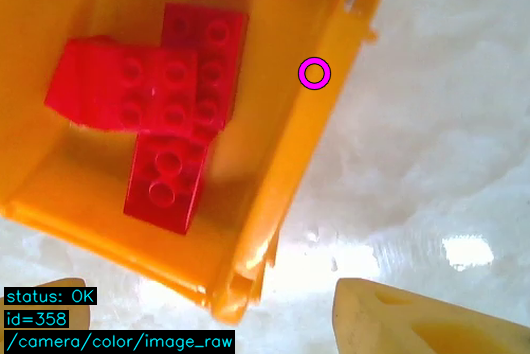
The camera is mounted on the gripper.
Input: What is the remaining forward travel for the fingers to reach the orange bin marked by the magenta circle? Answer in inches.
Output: 1.3
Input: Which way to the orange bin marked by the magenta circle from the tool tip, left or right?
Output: right
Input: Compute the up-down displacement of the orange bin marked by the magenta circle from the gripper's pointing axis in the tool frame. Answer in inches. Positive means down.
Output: -1.6
